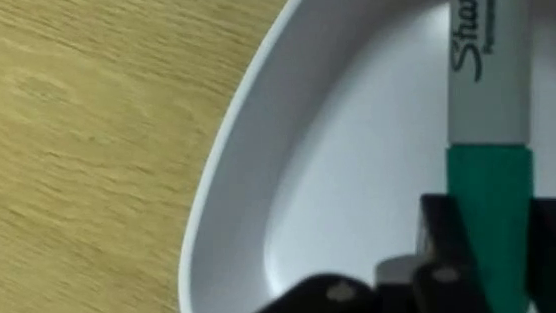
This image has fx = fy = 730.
* **camera-to-bowl at (x=240, y=217) distance:** 242 millimeters
* **point (x=451, y=238) z distance from camera:** 142 millimeters
* **point (x=226, y=307) depth from viewpoint:** 237 millimeters
* **sensor-to-point (x=205, y=84) distance:** 288 millimeters
* **point (x=369, y=234) distance from lens:** 264 millimeters
* **sensor-to-point (x=91, y=109) distance:** 301 millimeters
